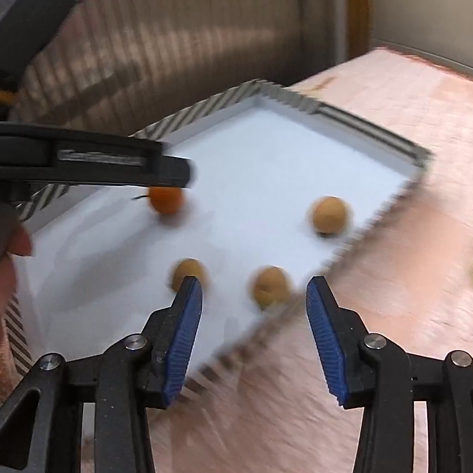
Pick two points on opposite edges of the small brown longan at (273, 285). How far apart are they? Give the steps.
Physical size ≈ 2.1 cm
Edge pixels: (252, 293), (288, 280)
Size in pixels = √((288 - 252)² + (293 - 280)²) = 38 px
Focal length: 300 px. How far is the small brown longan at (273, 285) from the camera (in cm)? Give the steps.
Distance from the camera = focal length × physical size / size in pixels = 300 × 2.1 / 38 = 16.6 cm
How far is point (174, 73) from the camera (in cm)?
41.6
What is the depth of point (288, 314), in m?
0.16
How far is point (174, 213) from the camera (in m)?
0.24
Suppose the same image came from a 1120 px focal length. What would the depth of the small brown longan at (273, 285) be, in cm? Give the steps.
Distance from the camera = focal length × physical size / size in pixels = 1120 × 2.1 / 38 = 61.9 cm
